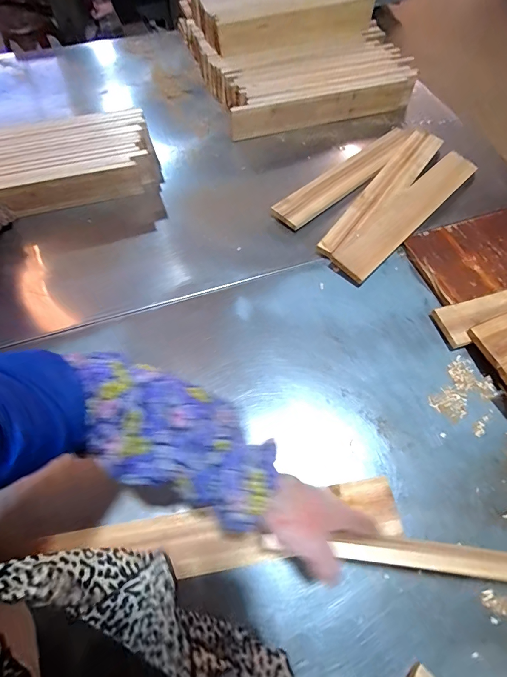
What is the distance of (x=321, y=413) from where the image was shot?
568 millimetres

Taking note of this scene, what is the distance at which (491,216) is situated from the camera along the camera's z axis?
745 millimetres

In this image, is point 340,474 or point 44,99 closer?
point 340,474

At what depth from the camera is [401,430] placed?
549mm

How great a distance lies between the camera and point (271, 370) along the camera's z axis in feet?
1.973

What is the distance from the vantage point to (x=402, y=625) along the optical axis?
44.1cm

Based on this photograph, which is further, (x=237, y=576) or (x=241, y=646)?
(x=237, y=576)

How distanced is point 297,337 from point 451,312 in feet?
0.927

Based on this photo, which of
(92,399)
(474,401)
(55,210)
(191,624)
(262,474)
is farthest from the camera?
(55,210)

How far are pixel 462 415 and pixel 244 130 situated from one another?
0.823 meters

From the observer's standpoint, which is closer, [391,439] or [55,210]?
[391,439]

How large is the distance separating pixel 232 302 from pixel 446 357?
1.320ft

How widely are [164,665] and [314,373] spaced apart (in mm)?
434

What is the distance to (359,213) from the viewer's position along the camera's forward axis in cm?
73.0

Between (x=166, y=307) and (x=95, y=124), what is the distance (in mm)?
501

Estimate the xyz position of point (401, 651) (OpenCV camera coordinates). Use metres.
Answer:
(0.189, 0.398, 0.431)

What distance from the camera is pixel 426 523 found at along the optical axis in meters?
0.487

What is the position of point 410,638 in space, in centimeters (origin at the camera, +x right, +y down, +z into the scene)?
(20.3, 38.7, 43.6)

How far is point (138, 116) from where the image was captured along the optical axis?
80.9 cm

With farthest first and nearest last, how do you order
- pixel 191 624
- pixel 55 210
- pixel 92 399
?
1. pixel 55 210
2. pixel 92 399
3. pixel 191 624

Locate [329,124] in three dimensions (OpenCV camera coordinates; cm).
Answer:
(19.8, -55.5, 88.0)

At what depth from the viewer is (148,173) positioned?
0.795 meters

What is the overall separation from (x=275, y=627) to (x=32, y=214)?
0.902 metres
